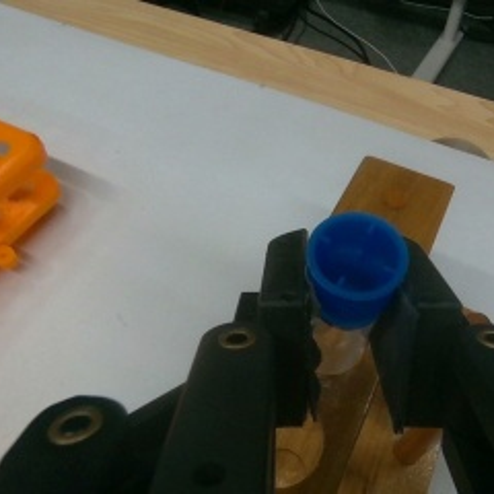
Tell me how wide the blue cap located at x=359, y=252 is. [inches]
about 0.7 in

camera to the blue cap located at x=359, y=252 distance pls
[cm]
about 8.9 cm

